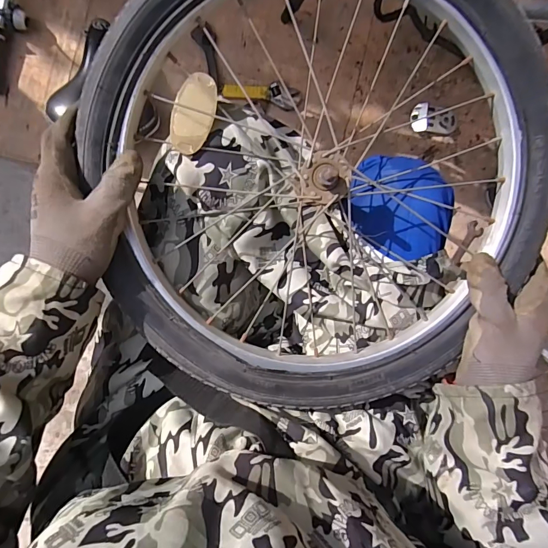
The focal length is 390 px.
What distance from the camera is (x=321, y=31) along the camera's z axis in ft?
2.741

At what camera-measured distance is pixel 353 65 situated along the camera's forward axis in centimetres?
84.3

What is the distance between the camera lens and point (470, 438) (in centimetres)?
33.5

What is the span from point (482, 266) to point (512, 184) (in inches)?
3.16

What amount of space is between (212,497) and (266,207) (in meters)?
0.251

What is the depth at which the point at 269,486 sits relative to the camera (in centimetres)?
27.3

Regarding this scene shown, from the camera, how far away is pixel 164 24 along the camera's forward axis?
31.5 cm

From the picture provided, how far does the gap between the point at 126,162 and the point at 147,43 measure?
99mm

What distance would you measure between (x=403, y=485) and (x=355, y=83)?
30.69 inches

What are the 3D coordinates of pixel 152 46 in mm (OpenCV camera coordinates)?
(-100, -187, 317)

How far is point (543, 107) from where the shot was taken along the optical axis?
1.065ft

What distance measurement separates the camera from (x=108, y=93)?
31.8 centimetres

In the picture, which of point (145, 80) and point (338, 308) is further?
point (338, 308)

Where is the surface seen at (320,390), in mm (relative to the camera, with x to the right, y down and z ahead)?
(43, 109, 360)

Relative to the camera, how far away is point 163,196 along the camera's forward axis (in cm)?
37.7

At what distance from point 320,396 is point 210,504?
0.153 m

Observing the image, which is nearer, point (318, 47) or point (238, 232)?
point (238, 232)

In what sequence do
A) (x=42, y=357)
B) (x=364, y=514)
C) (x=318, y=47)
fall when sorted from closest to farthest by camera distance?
(x=364, y=514) < (x=42, y=357) < (x=318, y=47)

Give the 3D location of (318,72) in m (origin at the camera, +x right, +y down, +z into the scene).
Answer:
(0.098, -0.437, 0.838)

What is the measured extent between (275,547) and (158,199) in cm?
30.3

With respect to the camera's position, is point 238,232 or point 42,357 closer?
point 42,357

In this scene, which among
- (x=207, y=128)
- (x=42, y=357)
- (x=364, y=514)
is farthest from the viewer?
(x=207, y=128)

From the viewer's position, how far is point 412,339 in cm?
36.5
